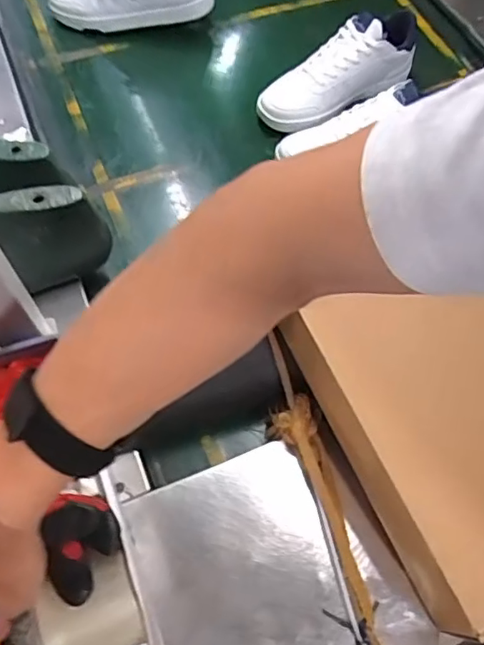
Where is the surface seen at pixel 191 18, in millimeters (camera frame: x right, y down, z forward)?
(-83, -513, 951)

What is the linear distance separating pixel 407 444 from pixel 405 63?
2.098 feet

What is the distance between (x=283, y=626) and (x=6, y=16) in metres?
1.006

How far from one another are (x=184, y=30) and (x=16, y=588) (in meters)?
0.927

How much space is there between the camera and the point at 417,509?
0.446m

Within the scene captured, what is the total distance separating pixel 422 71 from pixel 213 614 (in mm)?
1098

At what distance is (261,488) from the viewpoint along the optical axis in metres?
0.553

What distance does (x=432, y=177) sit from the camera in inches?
8.23

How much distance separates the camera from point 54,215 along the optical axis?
0.610m

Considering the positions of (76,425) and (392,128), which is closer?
(392,128)

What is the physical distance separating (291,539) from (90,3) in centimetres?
87.4

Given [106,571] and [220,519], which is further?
[220,519]

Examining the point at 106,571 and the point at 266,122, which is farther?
the point at 266,122

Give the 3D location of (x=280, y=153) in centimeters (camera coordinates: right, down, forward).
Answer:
(5.8, -24.7, 80.7)

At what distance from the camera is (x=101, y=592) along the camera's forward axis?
41.6cm

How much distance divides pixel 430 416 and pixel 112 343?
1.124 feet

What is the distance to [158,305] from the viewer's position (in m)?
0.255

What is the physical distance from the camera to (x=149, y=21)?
94.1 centimetres

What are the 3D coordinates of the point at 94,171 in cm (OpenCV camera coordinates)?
(-21.0, -21.7, 81.2)

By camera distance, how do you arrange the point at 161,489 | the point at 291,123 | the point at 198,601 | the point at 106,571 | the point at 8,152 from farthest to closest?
the point at 291,123
the point at 8,152
the point at 161,489
the point at 198,601
the point at 106,571

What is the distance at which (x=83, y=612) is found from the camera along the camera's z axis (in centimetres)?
41.1

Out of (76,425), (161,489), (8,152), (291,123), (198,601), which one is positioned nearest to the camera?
(76,425)

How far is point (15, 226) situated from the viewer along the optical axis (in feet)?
1.975
